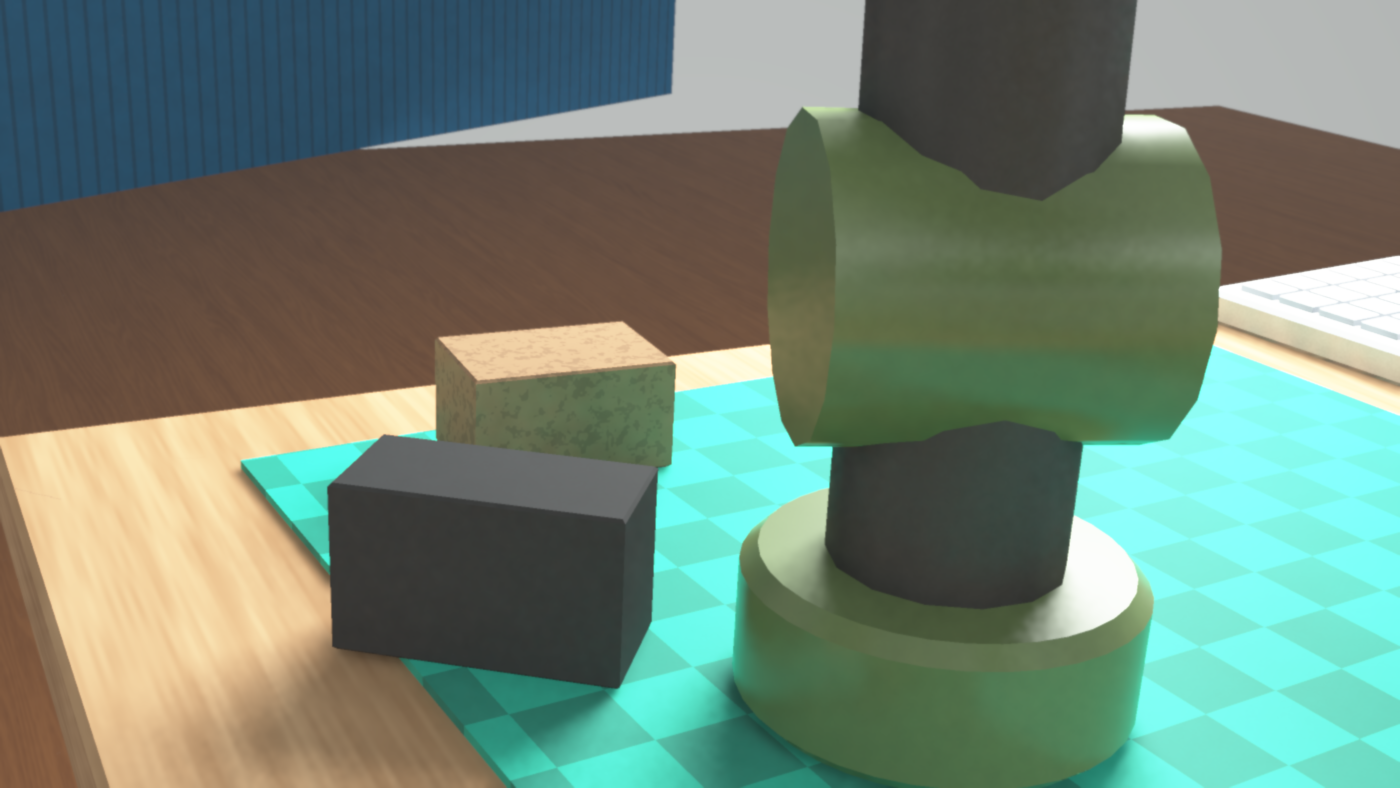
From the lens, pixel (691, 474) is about forty-nine centimetres away.
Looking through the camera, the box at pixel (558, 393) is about forty-seven centimetres away.
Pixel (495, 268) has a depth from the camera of three hundred sixty-four centimetres.
